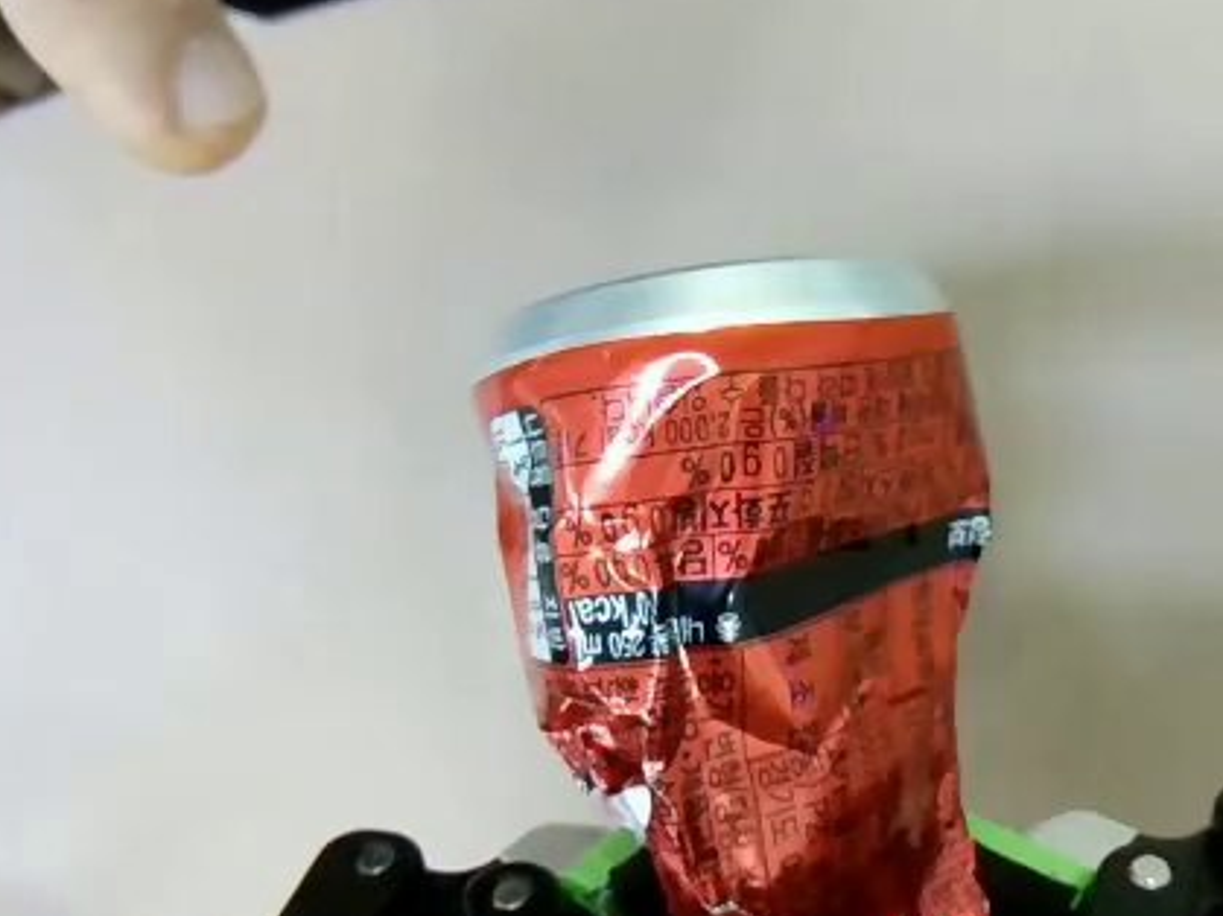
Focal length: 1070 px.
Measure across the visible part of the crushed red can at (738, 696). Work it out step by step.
Real size ≈ 4.2 cm
Opposite edges: (545, 725), (952, 665)
Apparent size = √((952 − 545)² + (725 − 665)²) = 411 px
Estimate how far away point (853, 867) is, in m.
0.101
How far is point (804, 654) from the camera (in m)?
0.098
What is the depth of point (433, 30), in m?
0.183
